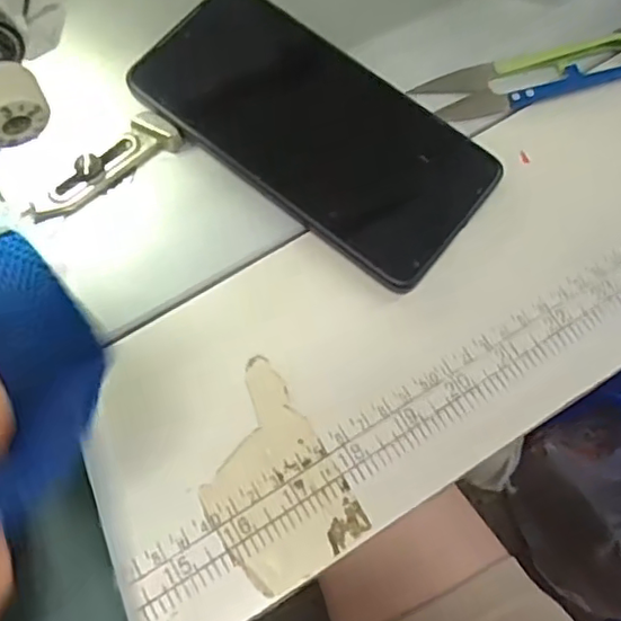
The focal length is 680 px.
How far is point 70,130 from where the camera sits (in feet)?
1.026

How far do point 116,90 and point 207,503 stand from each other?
193 millimetres

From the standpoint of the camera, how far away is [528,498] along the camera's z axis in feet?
2.600

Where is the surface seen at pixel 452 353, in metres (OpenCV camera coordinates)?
(0.059, 0.018, 0.281)

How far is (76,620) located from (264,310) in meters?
0.134

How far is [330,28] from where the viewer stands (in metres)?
0.334

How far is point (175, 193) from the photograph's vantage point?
12.11 inches

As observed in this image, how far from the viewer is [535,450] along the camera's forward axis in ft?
2.487

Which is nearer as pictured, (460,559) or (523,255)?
(523,255)

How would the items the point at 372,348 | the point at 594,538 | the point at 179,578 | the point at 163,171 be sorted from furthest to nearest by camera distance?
the point at 594,538 > the point at 163,171 > the point at 372,348 > the point at 179,578

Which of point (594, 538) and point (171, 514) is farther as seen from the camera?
point (594, 538)

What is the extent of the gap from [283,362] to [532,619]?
0.267 metres

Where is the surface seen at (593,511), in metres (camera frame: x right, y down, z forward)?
(0.299, 0.212, 0.708)

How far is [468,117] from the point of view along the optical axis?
1.025 ft

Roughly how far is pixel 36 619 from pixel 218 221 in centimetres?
16.9

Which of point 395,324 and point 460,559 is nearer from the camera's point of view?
point 395,324

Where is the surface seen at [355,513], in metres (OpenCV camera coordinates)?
(0.018, 0.079, 0.262)

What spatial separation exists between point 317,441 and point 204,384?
2.02 inches

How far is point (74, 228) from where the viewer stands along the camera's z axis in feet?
0.986

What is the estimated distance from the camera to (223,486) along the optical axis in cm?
26.6

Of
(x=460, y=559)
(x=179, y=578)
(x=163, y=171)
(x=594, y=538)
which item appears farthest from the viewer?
(x=594, y=538)

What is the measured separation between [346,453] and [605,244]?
0.488ft

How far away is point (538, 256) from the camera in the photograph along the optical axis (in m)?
0.296
